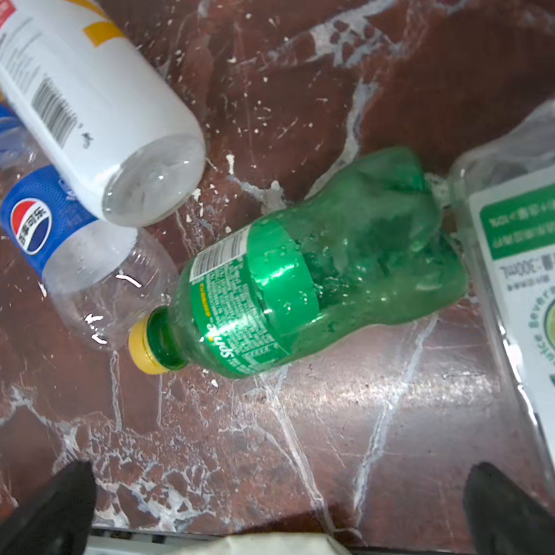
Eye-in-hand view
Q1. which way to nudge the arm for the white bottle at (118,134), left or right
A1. left

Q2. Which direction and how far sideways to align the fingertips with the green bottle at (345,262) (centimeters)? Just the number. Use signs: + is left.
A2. -2.4

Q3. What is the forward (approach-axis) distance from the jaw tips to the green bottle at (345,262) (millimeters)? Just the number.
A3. 56

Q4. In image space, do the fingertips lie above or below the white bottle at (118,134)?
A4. below

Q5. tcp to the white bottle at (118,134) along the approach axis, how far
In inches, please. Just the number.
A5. 3.8

